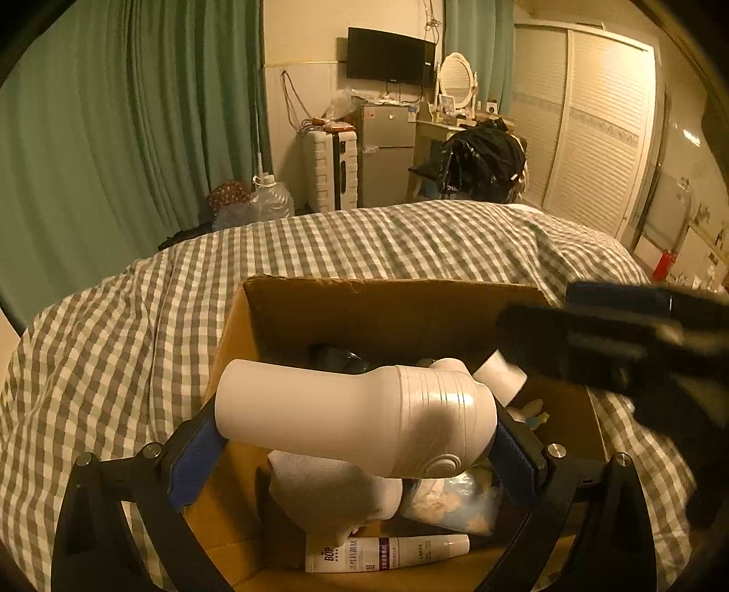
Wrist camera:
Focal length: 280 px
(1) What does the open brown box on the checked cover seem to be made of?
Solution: Cardboard
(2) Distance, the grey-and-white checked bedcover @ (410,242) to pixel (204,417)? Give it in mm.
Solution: around 319 millimetres
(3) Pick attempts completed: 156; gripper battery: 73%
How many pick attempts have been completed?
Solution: 156 pick attempts have been completed.
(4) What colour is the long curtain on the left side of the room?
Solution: Green
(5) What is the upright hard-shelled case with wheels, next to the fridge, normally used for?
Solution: Carrying clothes and belongings when travelling
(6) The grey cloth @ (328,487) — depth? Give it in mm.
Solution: around 138 millimetres
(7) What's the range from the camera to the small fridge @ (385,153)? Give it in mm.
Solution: around 1637 millimetres
